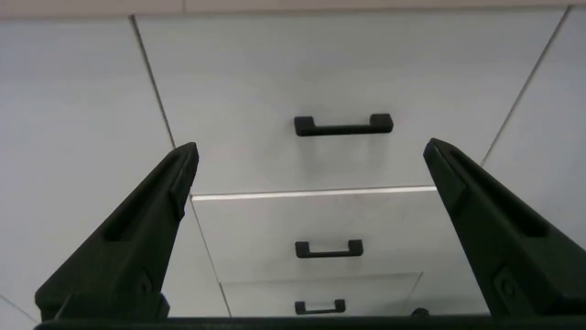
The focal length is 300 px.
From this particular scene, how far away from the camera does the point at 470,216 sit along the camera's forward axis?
0.101 meters

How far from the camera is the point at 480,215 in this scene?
0.095 m

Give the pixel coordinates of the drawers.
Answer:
[343,124]

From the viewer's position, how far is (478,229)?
3.79 inches

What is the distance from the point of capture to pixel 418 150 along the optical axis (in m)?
0.359
